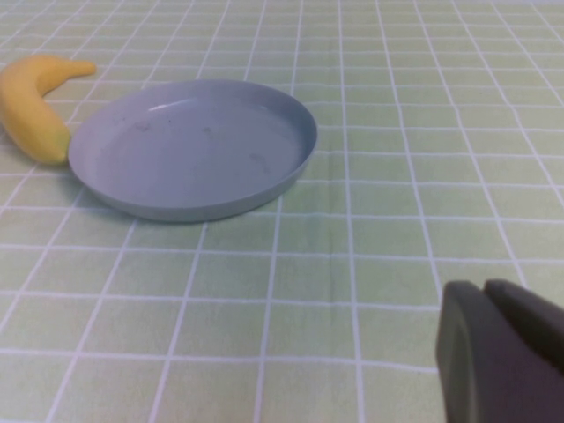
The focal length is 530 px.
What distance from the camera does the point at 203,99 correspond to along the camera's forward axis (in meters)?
0.48

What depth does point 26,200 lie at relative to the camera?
0.38 m

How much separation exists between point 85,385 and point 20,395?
31 mm

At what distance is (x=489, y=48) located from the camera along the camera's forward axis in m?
0.58

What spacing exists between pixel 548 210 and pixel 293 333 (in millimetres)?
206

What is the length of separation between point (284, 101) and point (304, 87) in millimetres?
59

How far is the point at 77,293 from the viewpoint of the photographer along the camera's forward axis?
317mm

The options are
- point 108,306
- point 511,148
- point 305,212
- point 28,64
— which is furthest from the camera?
point 28,64

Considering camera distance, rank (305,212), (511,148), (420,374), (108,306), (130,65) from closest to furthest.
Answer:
(420,374) < (108,306) < (305,212) < (511,148) < (130,65)

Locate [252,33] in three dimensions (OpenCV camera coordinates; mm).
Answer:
(-32, -222, 627)

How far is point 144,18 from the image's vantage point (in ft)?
2.19

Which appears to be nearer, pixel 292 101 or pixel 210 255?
pixel 210 255

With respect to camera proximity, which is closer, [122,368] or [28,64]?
[122,368]

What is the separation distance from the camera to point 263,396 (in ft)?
0.87

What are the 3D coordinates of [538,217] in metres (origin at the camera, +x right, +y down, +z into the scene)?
(0.175, -0.004, 0.365)

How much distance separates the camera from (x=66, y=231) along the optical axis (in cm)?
35.8

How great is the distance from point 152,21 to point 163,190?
0.36 meters

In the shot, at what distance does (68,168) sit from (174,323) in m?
0.18

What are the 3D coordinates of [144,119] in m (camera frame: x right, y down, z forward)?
(-0.117, -0.089, 0.461)

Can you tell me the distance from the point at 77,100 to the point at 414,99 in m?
0.32

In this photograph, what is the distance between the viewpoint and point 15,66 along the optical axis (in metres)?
0.47

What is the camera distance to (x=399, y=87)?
20.25 inches

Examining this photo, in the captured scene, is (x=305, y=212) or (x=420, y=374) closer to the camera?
(x=420, y=374)
